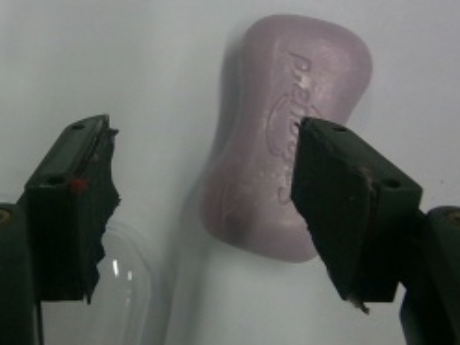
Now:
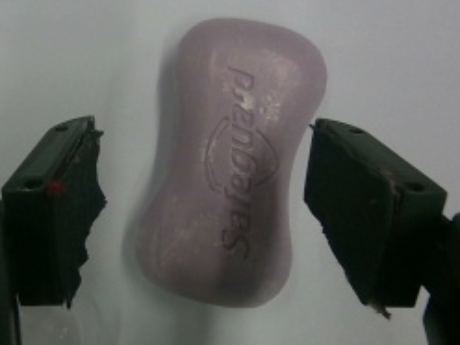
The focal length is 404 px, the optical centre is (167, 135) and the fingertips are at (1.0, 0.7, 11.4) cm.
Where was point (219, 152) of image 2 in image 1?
[278, 122]
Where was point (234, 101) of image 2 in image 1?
[293, 80]
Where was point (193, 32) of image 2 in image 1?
[258, 24]
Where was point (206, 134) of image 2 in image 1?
[268, 107]
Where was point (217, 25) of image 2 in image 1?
[280, 19]
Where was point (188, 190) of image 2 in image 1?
[250, 153]
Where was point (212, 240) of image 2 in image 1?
[269, 195]
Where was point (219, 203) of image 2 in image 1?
[277, 164]
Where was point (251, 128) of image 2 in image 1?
[306, 104]
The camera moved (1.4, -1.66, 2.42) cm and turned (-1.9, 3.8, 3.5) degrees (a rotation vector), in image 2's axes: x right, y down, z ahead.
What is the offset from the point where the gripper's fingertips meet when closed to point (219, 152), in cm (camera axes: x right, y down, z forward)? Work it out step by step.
Same point in image 1: (278, 122)
Lens distortion: small
Corrected for the turn = (278, 122) rotated by (1.9, -3.8, -3.5) degrees = (248, 103)
Parallax in y = 103 - 152 = -49 px
Pixels from centre = 103 - 135 = -32 px
Depth = (focal length * move down - pixels from centre * move ahead) / parallax = (404 * (-1.66) - (-32) * 2.42) / (-49) = (-670.64 - (-77.44)) / (-49) = -593.2 / (-49) = 12.1 cm
Right of the camera = (x - centre x) * depth / focal length = (219 - 167) * 12.1 / 404 = 1.6 cm
Down from the camera = (y - centre y) * depth / focal length = (152 - 135) * 12.1 / 404 = 0.5 cm
Offset = (right, down, depth) - fingertips = (1.6, 0.5, 12.1) - (1.0, 0.7, 11.4) = (0.6, -0.2, 0.7) cm
Would closing now pinch that exact spot? maybe
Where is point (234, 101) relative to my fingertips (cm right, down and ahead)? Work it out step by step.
Same point in image 1: (293, 80)
Lens distortion: small
Corrected for the turn = (293, 80) rotated by (1.9, -3.8, -3.5) degrees = (261, 61)
Parallax in y = 61 - 101 = -40 px
Pixels from centre = 61 - 135 = -74 px
Depth = (focal length * move down - pixels from centre * move ahead) / parallax = (404 * (-1.66) - (-74) * 2.42) / (-40) = (-670.64 - (-179.08)) / (-40) = -491.56 / (-40) = 12.3 cm
Right of the camera = (x - centre x) * depth / focal length = (234 - 167) * 12.3 / 404 = 2.0 cm
Down from the camera = (y - centre y) * depth / focal length = (101 - 135) * 12.3 / 404 = -1.0 cm
Offset = (right, down, depth) - fingertips = (2.0, -1.0, 12.3) - (1.0, 0.7, 11.4) = (1.0, -1.7, 0.9) cm
Would closing now pinch that exact spot? maybe
